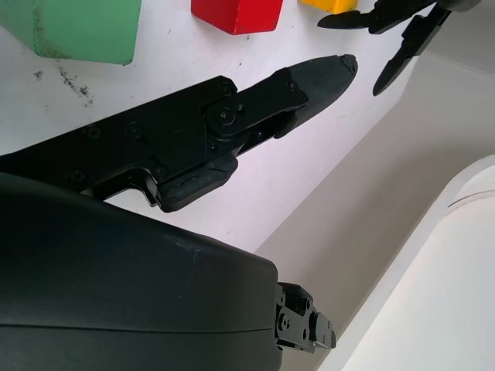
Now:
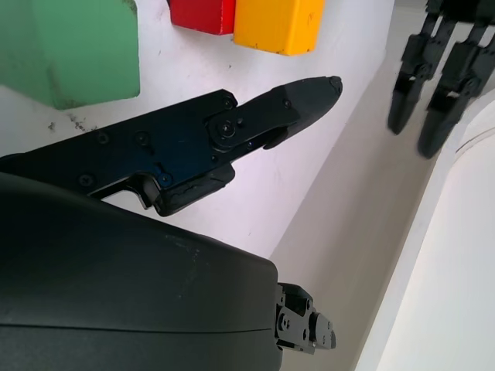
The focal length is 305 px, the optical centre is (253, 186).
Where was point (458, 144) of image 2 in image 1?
[452, 199]
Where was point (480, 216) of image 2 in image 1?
[457, 272]
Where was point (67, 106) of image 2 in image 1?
[49, 54]
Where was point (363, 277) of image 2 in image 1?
[329, 305]
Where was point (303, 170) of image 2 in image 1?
[295, 186]
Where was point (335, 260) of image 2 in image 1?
[306, 282]
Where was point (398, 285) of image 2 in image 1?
[361, 321]
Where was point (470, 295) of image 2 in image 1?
[429, 348]
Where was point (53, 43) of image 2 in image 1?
out of view
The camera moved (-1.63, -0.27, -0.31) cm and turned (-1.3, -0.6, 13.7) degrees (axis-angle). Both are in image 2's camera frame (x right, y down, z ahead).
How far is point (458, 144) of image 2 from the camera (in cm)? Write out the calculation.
In image 1: (452, 199)
Lens distortion: small
Without the rotation = (452, 199) rotated by (1.3, 0.6, -13.7) degrees = (453, 144)
Shift in x = 453 − 458 = -5 px, too small to triangulate
Depth ≈ 87.3 cm
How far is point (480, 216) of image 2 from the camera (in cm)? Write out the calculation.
In image 1: (457, 272)
Lens distortion: small
Without the rotation = (457, 272) rotated by (1.3, 0.6, -13.7) degrees = (475, 214)
Shift in x = 475 − 480 = -5 px, too small to triangulate
Depth ≈ 86.1 cm
